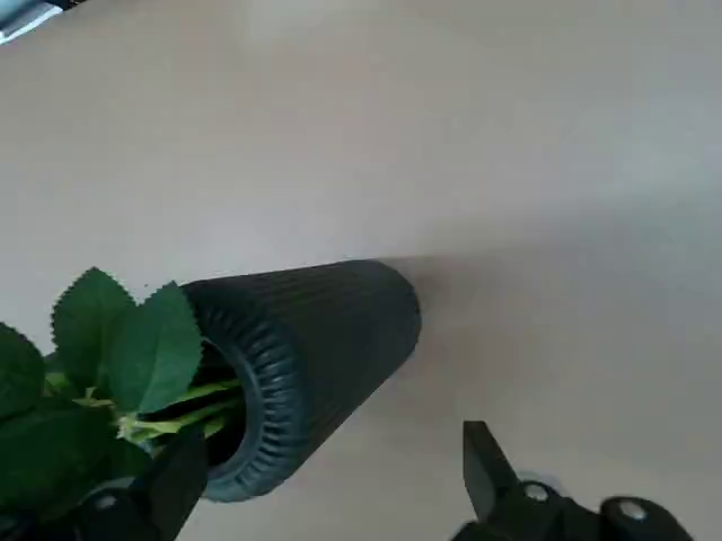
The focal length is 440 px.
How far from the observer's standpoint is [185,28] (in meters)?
0.40

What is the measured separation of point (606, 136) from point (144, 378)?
29.5 cm

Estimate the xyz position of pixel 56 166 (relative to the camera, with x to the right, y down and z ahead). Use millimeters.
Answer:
(-336, -117, 477)

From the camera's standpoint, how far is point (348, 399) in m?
0.21

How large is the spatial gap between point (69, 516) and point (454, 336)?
0.27 metres

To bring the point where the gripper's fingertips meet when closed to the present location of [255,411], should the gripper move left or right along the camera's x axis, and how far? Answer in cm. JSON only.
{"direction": "left", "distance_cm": 3.2}

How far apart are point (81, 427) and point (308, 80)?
0.30 meters

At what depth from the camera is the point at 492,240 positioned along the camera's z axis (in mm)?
312

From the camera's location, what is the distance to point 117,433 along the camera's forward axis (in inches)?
5.82

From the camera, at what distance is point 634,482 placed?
288 mm

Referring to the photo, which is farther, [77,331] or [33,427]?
[77,331]

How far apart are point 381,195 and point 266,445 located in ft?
0.72

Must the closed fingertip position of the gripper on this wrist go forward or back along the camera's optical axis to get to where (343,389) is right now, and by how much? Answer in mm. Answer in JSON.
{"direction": "forward", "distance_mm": 44}

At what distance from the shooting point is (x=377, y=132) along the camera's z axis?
1.109 feet

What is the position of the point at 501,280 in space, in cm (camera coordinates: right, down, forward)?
(9.9, 0.5, 31.1)

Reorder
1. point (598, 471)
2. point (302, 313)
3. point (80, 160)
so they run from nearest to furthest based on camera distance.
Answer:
point (302, 313)
point (598, 471)
point (80, 160)

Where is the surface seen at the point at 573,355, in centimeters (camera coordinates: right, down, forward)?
(14.4, 5.7, 29.7)

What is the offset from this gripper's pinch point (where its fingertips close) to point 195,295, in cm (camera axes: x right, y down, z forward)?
(-6.0, -4.5, 2.4)

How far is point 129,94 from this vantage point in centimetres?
43.0

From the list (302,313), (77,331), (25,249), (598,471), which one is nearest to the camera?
(77,331)

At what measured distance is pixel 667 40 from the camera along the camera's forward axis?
0.27m

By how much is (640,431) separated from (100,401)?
12.21 inches

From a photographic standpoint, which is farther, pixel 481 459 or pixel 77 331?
pixel 77 331

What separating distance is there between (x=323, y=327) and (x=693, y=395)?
0.24 meters

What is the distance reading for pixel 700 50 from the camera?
260 millimetres

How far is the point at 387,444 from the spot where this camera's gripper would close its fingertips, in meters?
0.22
